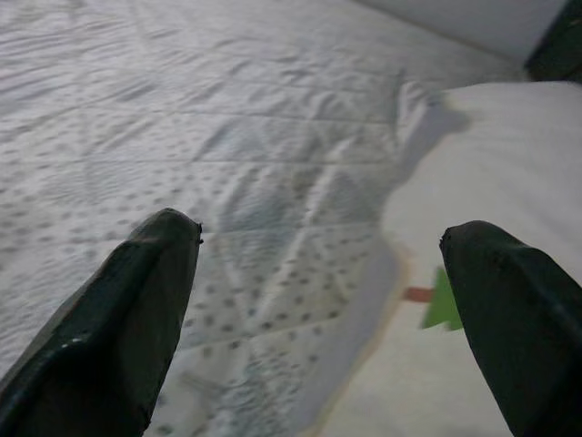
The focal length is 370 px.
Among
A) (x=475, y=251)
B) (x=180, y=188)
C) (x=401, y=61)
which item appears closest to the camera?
(x=475, y=251)

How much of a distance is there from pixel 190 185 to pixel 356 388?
260 mm

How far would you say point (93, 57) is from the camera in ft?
1.668

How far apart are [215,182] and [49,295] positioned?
0.181 meters

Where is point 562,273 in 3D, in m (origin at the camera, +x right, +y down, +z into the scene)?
(0.052, 0.011, 0.071)

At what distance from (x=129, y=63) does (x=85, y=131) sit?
183 millimetres

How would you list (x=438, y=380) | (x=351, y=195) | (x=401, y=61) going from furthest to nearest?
(x=401, y=61) → (x=351, y=195) → (x=438, y=380)

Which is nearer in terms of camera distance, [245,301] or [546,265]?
[546,265]

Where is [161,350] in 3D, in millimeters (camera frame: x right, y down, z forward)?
(-27, 28, 77)

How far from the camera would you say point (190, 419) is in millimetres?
229

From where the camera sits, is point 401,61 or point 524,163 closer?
point 524,163

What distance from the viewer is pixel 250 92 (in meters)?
0.558

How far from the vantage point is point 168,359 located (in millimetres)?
83

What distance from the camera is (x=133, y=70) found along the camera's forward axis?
511mm

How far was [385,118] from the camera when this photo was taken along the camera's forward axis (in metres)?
0.627

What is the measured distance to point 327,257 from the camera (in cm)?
36.4

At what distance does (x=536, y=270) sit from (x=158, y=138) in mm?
407

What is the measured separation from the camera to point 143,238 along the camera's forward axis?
78 millimetres

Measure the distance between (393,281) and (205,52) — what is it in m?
0.536

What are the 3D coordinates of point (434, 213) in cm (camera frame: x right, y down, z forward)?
(10.0, -0.1, 26.0)

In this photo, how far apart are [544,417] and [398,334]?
0.133 metres

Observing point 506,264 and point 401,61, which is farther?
point 401,61

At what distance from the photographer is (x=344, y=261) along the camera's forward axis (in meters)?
0.366
